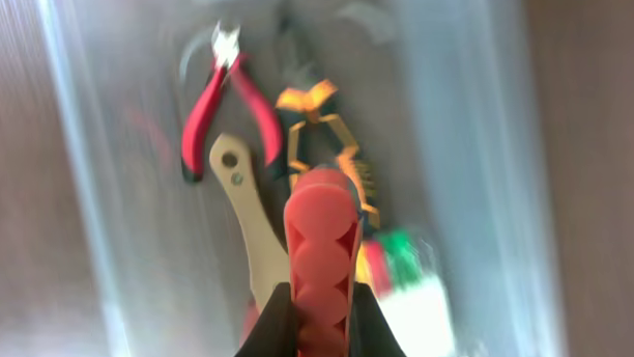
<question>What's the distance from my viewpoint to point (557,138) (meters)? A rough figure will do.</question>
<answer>approx. 0.25 meters</answer>
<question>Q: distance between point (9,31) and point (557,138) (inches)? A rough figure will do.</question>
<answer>approx. 16 inches</answer>
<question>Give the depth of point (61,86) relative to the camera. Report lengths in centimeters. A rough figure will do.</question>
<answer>approx. 24 centimeters</answer>
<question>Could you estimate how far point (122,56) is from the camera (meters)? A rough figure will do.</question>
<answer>approx. 0.24 meters</answer>
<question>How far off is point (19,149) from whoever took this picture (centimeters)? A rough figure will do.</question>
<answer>approx. 24 centimeters</answer>
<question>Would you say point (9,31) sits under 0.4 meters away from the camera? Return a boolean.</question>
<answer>true</answer>
